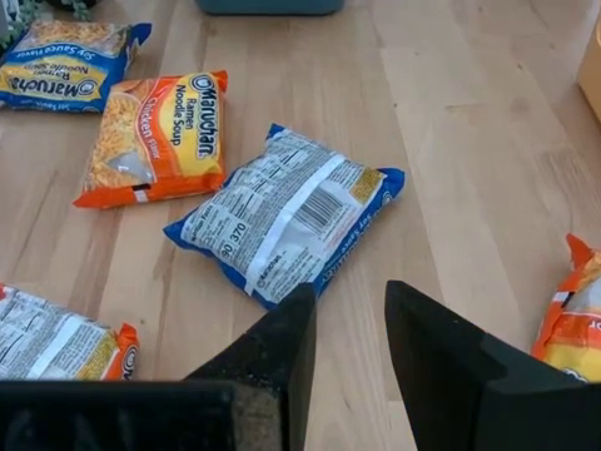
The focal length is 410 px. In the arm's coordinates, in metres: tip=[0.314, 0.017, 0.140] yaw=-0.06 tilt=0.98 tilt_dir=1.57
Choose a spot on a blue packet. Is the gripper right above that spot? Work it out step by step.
Blue packet: pixel (70, 57)
Where the gripper would land: (349, 412)
Error right in the image ≈ -0.255 m
Error up in the image ≈ 0.314 m
Image right, in the arm's axes = (cos(yaw), sin(yaw)) = (cos(-0.06), sin(-0.06)) = (0.998, -0.060)
Image up, in the arm's axes = (-sin(yaw), cos(yaw)) = (0.060, 0.998)
Move = error right × image right + error up × image up = -0.255 × (0.998, -0.060) + 0.314 × (0.060, 0.998) = (-0.236, 0.329) m
Target = tip + move = (0.314, 0.017) + (-0.236, 0.329) = (0.078, 0.346) m
Length of the move = √((-0.236)² + 0.329²) = 0.405 m
Lined up (within 0.02 m)? 0.405 ≥ 0.02, so no
